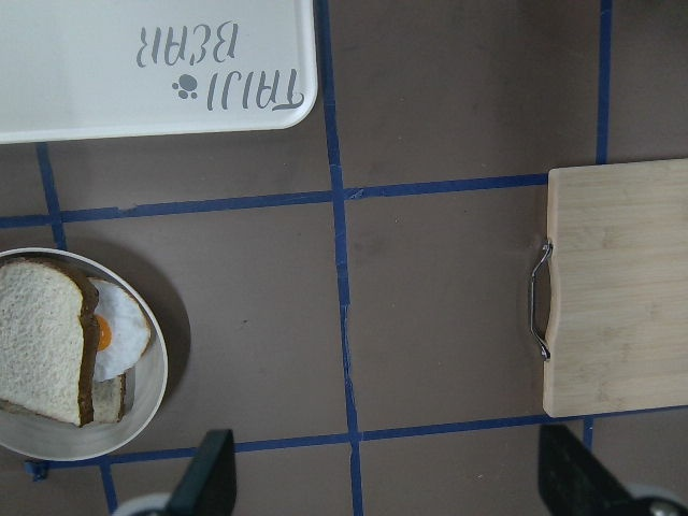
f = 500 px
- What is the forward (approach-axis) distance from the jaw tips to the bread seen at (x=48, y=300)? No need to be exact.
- I'd say 25 cm.
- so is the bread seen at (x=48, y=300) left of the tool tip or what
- Yes.
